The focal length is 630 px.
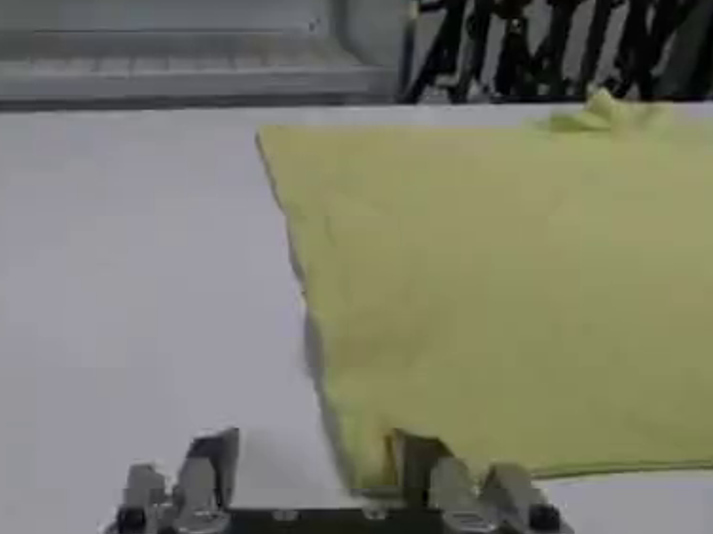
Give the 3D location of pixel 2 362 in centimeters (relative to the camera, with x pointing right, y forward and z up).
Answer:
(-15.8, 26.1, -4.3)

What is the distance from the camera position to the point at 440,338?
302 millimetres

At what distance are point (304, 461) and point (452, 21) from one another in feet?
4.141

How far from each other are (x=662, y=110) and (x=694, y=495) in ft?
1.886

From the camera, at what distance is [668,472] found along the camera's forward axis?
0.240 meters

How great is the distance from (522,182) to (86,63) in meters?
0.861

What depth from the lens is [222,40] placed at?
1.265 metres

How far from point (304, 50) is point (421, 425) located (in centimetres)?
108.8

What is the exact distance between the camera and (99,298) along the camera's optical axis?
0.312 meters

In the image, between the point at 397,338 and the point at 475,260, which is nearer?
the point at 397,338

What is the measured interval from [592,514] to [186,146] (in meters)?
0.426

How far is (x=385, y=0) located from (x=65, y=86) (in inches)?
21.15

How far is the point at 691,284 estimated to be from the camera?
0.367 metres

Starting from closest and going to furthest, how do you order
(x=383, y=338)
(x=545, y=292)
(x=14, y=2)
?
(x=383, y=338), (x=545, y=292), (x=14, y=2)

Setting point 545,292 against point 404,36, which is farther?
point 404,36

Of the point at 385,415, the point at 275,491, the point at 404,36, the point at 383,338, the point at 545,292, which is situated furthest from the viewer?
the point at 404,36

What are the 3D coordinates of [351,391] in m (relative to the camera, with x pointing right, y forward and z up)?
(-0.003, 0.262, -0.052)

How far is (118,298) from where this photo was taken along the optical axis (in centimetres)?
31.4

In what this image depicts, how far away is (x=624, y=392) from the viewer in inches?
10.95

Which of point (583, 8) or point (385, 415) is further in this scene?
point (583, 8)

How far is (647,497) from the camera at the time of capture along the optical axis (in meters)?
0.228

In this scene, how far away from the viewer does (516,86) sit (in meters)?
1.190

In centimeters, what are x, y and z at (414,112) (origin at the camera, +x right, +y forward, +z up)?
(5.6, 65.2, 15.5)
